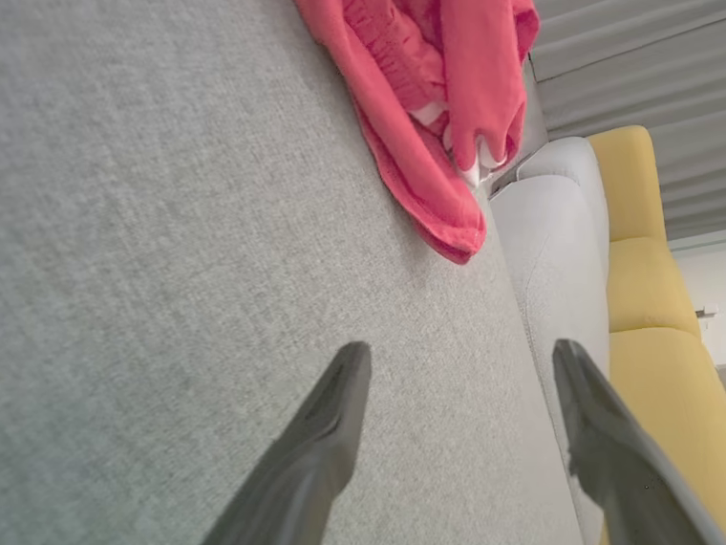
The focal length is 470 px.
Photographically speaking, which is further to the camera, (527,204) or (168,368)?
(527,204)

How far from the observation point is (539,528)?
296 mm

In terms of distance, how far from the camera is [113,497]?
0.105 m

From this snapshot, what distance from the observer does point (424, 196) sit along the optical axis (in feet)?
0.707

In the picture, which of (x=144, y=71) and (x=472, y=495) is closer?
(x=144, y=71)

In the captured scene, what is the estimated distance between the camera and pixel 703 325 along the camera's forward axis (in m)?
1.967

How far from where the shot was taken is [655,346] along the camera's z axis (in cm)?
140.2

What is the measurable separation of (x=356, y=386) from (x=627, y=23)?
150.99 inches

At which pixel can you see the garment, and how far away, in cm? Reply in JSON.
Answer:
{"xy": [430, 77], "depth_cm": 20.3}

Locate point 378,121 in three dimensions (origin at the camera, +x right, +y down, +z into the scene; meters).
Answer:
(0.007, -0.061, 0.198)

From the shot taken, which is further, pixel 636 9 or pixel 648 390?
pixel 636 9

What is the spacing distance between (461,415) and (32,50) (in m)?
0.206

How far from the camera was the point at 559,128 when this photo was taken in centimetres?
340.0

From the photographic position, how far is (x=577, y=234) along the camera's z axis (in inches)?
41.57

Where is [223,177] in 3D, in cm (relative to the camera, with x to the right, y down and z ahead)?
(-3.8, -2.6, 14.5)

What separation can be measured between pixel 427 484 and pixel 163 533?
0.375 feet

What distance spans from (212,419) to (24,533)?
43 millimetres

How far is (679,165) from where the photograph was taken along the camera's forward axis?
10.241 feet
